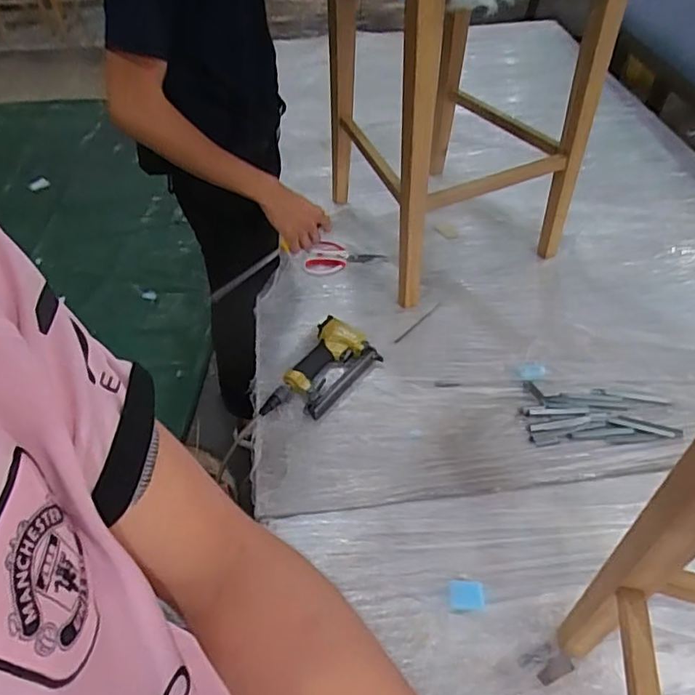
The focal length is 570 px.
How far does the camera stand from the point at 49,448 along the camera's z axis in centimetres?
22.8

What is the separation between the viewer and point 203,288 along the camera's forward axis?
208.9cm

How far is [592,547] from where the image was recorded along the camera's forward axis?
2.671 feet

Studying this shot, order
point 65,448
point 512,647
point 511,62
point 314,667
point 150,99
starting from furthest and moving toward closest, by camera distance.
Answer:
point 511,62, point 150,99, point 512,647, point 314,667, point 65,448

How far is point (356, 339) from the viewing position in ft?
3.502

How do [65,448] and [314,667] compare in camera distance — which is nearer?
[65,448]

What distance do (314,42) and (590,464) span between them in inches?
67.06

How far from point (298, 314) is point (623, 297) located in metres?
0.666

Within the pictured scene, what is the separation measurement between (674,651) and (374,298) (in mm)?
750

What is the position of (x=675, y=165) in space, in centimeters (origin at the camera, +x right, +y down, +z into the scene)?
(88.4, -49.2, 153.7)

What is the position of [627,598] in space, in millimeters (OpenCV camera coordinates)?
(265, 237, 547)

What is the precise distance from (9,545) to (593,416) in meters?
0.939

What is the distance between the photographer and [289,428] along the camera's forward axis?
0.979 m

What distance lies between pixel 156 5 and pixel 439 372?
0.735 m

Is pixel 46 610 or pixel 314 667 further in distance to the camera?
pixel 314 667

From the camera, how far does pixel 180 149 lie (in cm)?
87.8

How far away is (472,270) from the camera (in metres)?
1.237

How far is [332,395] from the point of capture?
101.0 cm

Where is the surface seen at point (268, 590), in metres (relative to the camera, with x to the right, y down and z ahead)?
(-0.042, 0.130, 0.308)

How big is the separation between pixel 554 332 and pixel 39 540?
1016mm

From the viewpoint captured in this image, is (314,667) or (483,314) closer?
(314,667)

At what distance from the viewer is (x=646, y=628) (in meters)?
0.532

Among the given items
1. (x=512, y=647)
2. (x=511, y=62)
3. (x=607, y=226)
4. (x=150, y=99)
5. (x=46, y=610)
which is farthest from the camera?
(x=511, y=62)
